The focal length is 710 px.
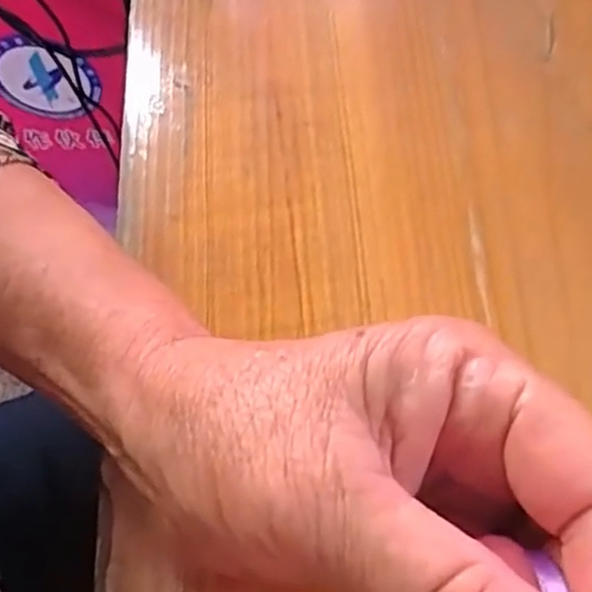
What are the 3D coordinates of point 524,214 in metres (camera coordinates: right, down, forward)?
(0.092, -0.032, 0.279)

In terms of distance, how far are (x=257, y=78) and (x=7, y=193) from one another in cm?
12.4

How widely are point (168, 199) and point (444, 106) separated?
0.409ft

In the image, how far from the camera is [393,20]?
1.104 ft

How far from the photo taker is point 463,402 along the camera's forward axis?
0.134 m

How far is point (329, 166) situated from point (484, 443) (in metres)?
0.184

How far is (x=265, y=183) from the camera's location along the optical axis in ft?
0.975

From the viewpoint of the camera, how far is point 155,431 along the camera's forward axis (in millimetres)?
157

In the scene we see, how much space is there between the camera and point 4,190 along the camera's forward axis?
0.830ft

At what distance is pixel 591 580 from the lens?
117 mm

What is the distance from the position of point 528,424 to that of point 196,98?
240 mm

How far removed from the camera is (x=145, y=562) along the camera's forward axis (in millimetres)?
231

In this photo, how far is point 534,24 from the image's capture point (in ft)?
1.091

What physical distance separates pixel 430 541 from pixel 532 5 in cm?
29.9

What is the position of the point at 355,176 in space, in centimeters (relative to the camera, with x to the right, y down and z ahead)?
(2.6, -4.9, 29.5)

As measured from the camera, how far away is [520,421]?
13.0 cm

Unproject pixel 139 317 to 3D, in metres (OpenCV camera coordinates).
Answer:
(-0.040, 0.006, 0.188)
